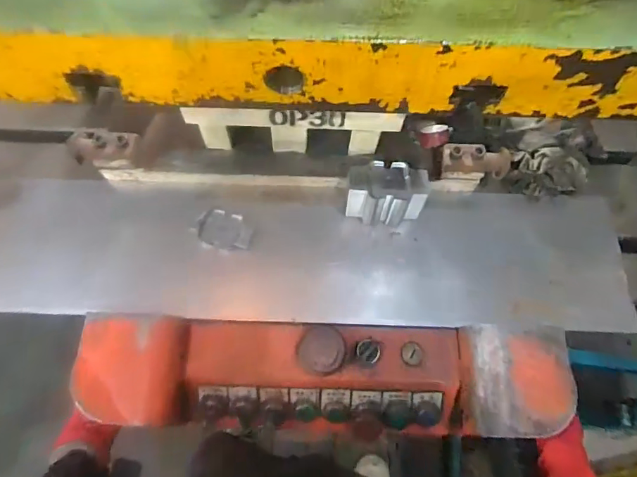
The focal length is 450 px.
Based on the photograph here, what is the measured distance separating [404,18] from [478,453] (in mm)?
523

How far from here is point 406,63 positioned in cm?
31.8

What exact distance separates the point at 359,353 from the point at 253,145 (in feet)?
1.065

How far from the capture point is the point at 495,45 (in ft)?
0.994

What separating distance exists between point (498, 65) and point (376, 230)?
0.339m

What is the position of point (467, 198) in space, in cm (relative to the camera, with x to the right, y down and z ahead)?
(21.4, -5.8, 65.6)

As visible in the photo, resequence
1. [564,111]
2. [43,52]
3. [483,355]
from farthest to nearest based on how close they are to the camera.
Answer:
1. [483,355]
2. [564,111]
3. [43,52]

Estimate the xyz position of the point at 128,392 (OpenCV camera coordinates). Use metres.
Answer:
(-0.227, 0.184, 0.536)

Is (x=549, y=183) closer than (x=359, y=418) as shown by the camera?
No

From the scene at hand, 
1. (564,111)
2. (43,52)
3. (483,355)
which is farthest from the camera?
(483,355)

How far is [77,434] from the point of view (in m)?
0.511

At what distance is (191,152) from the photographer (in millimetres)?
645

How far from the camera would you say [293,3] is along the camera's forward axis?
12.09 inches

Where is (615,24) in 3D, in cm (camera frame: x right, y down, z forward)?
(20.3, -14.6, 31.0)

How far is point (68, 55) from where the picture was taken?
0.313 m

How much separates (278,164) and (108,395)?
14.59 inches

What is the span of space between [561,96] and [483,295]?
34.1cm

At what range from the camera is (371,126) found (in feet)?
1.903

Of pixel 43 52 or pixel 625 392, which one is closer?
pixel 43 52

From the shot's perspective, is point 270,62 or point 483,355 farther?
point 483,355

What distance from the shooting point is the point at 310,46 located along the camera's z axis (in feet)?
1.006

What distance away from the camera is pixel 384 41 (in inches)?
11.91

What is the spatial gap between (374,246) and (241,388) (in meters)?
0.261
